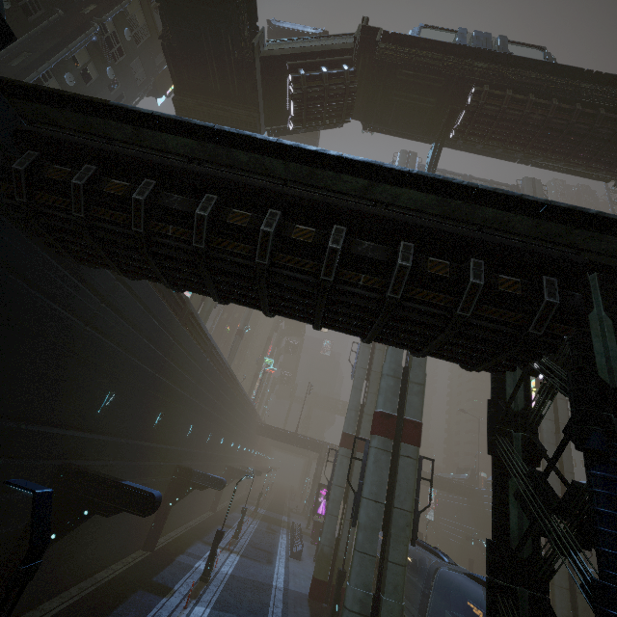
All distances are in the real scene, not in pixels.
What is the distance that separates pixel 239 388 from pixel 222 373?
9.90 m

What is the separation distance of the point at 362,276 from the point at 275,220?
79.7 inches

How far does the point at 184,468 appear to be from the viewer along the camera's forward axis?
21328 millimetres

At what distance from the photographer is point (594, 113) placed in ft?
57.4

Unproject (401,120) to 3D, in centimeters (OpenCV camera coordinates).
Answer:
(639, -1294, 2119)

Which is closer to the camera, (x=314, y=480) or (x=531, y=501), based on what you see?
(x=531, y=501)

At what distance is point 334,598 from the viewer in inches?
685

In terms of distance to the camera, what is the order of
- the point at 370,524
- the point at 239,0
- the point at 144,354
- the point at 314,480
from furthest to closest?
the point at 314,480 > the point at 239,0 > the point at 144,354 > the point at 370,524

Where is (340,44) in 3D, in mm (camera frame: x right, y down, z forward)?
(1953, -15945, 18656)

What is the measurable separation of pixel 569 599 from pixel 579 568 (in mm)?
24881

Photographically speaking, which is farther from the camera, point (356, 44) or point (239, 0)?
point (356, 44)

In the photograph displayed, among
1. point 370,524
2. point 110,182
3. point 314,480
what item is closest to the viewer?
point 110,182

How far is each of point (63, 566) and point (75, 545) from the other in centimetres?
71

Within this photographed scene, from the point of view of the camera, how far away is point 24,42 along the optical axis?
15.6 meters

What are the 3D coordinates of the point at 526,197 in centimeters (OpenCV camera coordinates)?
(384, -196, 542)

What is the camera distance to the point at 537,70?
1764 centimetres

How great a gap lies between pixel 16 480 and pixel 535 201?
9.65 meters

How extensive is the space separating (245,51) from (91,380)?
1884 centimetres

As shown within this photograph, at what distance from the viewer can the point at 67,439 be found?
1064 cm

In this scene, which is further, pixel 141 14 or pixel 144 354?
pixel 141 14

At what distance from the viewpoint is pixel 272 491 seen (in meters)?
79.5

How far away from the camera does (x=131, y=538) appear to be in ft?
59.0

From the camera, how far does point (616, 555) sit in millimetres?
4258
